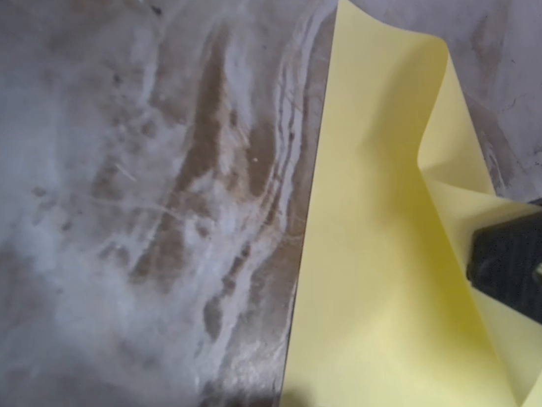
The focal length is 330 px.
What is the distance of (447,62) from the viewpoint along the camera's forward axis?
0.458ft

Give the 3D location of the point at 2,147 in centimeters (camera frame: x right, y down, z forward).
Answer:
(-5.0, -0.9, 7.3)

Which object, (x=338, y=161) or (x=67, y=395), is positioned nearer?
(x=67, y=395)

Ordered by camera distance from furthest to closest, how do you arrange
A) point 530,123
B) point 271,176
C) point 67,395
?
point 530,123 → point 271,176 → point 67,395

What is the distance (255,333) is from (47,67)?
0.236ft

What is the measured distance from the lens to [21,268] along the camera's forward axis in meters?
0.071

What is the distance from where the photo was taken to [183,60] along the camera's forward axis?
0.091m

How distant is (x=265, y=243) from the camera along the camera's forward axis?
0.308 feet

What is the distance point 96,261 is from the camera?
0.250 feet

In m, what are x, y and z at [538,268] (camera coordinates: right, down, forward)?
(0.067, 0.015, 0.074)

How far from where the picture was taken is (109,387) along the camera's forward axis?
0.073m

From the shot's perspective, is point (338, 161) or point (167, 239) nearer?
point (167, 239)

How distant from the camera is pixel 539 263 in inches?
2.81

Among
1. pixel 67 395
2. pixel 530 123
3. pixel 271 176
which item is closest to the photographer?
pixel 67 395

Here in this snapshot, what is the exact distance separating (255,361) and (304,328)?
17 millimetres

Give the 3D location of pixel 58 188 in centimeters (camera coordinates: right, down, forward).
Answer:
(-4.3, -0.2, 7.6)

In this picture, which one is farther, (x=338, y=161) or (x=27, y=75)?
(x=338, y=161)

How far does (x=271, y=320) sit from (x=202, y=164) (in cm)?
4.3

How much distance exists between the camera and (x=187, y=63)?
0.091m

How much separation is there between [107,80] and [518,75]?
0.651ft

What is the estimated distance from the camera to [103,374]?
0.073 meters

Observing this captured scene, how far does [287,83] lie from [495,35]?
135mm

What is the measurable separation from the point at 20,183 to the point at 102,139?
17mm
